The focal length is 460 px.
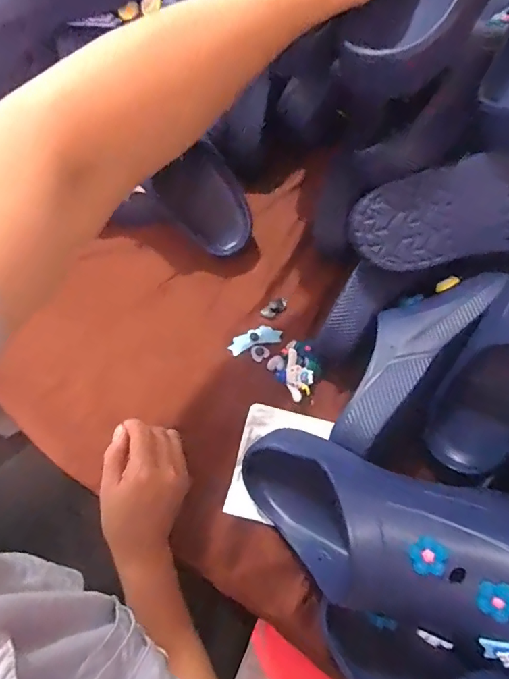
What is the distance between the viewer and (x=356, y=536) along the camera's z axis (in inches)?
12.88

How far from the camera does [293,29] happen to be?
1.103 ft

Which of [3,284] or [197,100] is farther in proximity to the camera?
[197,100]

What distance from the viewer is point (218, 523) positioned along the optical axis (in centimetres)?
47.2

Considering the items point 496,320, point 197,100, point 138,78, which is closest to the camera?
point 138,78

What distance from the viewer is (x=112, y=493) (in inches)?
16.78

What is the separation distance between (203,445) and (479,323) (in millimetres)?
309

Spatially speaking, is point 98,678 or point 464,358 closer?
point 98,678

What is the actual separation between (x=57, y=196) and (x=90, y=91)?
0.06 meters

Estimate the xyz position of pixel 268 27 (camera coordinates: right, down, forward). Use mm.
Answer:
(9, -211, 311)

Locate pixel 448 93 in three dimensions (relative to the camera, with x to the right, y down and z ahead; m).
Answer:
(0.187, -0.237, 0.443)

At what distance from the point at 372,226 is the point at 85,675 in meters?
0.40

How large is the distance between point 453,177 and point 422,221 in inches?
1.82

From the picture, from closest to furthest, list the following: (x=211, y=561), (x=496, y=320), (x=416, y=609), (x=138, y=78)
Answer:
(x=138, y=78), (x=416, y=609), (x=496, y=320), (x=211, y=561)

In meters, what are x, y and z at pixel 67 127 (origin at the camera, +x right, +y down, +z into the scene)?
(-0.097, -0.110, 0.240)

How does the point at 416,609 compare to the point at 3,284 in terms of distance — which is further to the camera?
the point at 416,609

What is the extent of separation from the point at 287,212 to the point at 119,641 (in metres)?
0.51

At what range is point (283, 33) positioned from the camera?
0.33m

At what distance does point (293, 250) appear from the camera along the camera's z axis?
1.956ft

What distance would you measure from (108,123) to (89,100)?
0.02m

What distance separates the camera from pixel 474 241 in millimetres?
436

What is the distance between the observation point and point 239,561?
462 millimetres

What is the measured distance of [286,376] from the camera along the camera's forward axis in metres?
0.52
